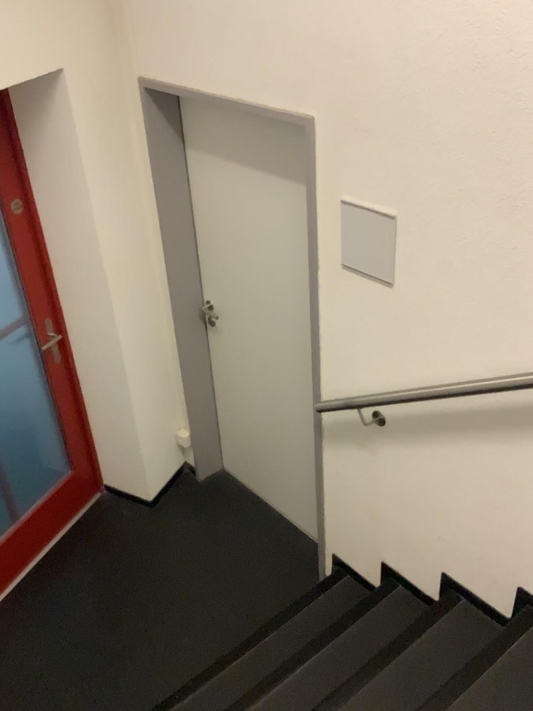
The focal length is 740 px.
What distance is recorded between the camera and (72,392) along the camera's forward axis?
3492 mm

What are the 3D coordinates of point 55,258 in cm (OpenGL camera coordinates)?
(-90, 41, -312)

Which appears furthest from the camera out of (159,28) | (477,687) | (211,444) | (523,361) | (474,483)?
(211,444)

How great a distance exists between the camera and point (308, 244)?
2602mm

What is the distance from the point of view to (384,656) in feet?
7.99

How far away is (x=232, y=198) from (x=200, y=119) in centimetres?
33

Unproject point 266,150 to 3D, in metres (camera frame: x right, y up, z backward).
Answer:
(0.00, 0.72, -2.61)

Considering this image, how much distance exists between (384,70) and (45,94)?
140cm

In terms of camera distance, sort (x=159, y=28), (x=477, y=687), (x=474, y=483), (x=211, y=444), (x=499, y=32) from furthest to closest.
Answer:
(x=211, y=444), (x=159, y=28), (x=474, y=483), (x=477, y=687), (x=499, y=32)

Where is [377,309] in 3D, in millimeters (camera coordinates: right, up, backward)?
(346, 143, -2322)

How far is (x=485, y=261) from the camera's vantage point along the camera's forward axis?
193 centimetres

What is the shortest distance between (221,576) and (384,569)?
2.66 feet

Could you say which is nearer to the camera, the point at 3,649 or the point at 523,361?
the point at 523,361

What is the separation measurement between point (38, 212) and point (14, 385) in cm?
91

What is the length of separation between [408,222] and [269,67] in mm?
655

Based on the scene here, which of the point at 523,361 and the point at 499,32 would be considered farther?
the point at 523,361

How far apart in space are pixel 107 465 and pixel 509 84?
275cm

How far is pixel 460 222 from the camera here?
1.94m

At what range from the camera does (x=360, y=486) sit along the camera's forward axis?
2.77 m

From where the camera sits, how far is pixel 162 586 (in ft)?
10.8

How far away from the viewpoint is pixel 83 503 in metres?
3.74

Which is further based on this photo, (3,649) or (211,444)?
(211,444)

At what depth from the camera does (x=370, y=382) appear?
8.14 feet
